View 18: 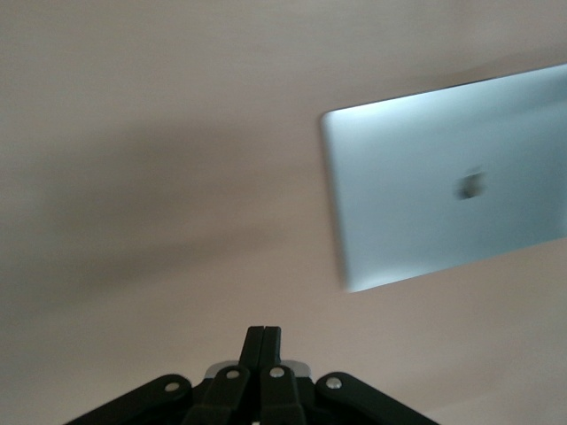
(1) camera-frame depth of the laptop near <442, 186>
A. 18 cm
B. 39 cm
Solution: B.
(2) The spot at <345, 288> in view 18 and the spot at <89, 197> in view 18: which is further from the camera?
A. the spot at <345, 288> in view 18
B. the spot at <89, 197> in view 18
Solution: A.
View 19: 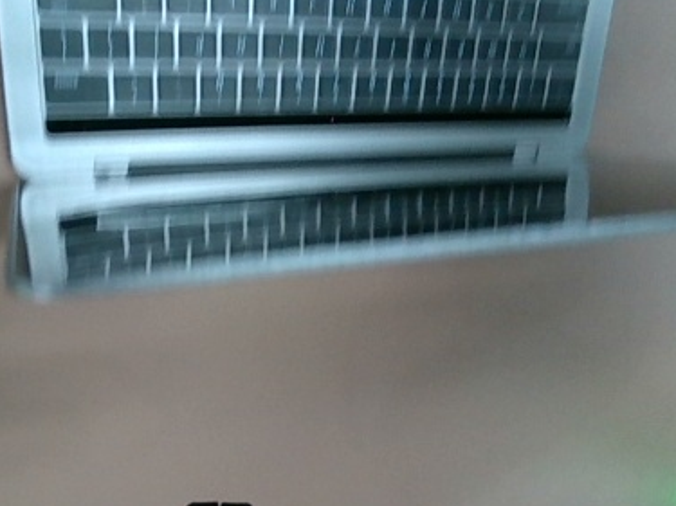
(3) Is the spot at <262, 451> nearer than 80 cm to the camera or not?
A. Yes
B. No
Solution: A.
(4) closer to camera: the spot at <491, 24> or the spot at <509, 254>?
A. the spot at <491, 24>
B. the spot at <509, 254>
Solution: A.
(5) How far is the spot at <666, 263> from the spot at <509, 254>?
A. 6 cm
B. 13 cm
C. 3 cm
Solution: B.
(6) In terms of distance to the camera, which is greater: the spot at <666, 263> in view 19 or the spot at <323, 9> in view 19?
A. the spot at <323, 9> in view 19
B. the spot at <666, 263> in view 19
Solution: B.
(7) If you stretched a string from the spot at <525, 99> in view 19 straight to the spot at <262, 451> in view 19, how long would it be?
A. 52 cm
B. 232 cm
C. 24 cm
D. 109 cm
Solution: C.
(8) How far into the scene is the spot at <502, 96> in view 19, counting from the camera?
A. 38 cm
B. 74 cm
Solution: A.
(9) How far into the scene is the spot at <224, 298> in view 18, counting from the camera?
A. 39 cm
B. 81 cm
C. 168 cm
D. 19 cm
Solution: A.
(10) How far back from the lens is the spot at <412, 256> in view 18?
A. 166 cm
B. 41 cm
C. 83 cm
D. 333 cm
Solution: B.
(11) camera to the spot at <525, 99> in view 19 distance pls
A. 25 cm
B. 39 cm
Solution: B.
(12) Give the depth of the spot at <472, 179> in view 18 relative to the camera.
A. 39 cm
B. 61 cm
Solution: A.
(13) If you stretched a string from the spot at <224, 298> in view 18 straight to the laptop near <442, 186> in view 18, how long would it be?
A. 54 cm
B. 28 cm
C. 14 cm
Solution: B.
